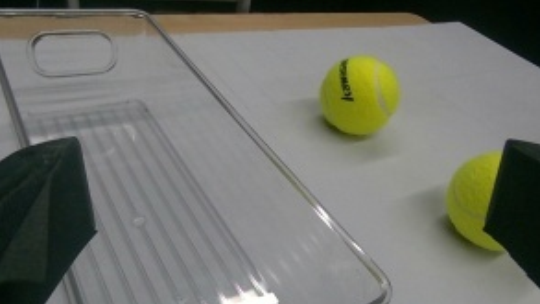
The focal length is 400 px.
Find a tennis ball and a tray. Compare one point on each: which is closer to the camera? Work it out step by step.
Tennis ball: pixel (358, 89), depth ≈ 31.8 cm
Tray: pixel (225, 288), depth ≈ 21.4 cm
Comparison: 21.4 < 31.8
Closer: tray
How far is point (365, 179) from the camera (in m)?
0.314
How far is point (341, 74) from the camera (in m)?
0.322
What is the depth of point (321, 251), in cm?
17.5
